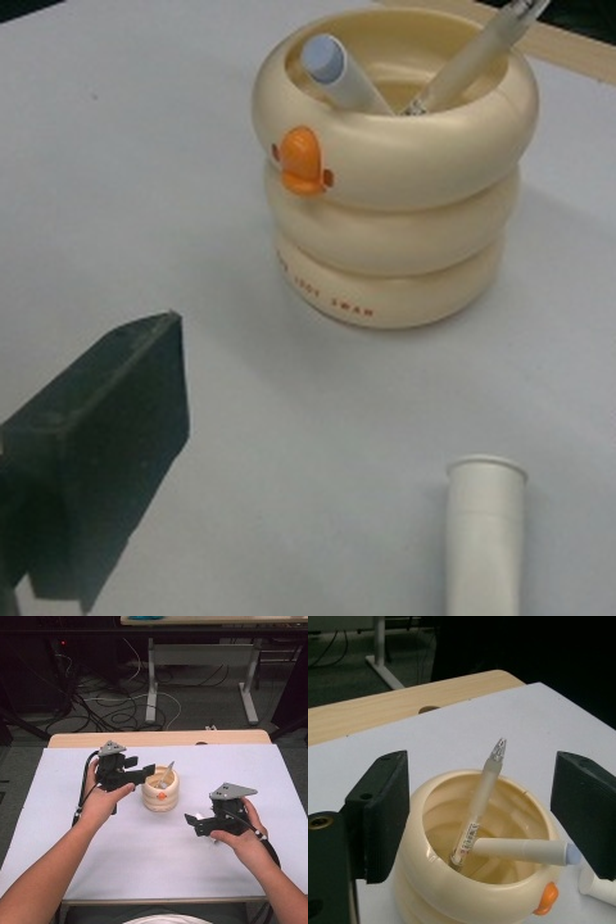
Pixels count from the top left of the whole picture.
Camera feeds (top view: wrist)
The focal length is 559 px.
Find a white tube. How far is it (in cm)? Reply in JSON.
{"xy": [483, 527], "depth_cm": 16.1}
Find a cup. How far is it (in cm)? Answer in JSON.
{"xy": [394, 193], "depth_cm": 17.5}
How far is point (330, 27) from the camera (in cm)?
21.2
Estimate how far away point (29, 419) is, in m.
0.064
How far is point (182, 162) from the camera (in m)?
0.319
